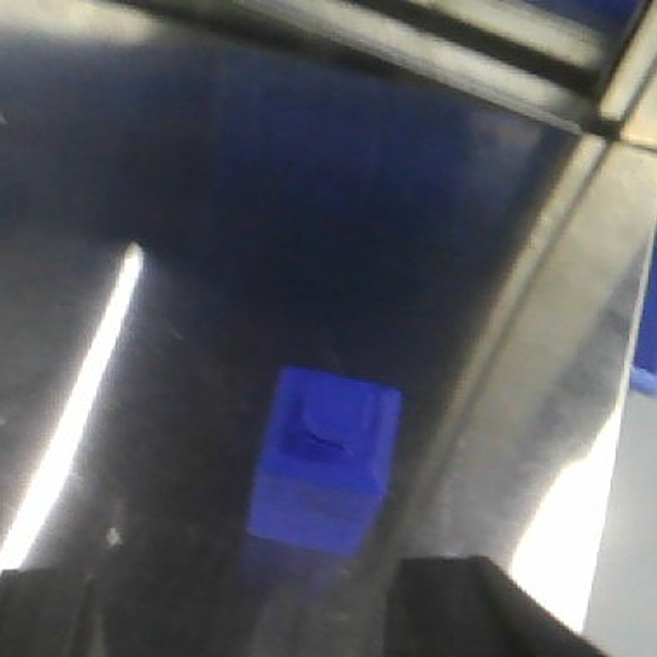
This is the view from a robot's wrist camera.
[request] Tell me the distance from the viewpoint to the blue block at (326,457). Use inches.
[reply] It's 12.2 in away.
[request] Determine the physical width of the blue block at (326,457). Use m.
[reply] Approximately 0.047 m.
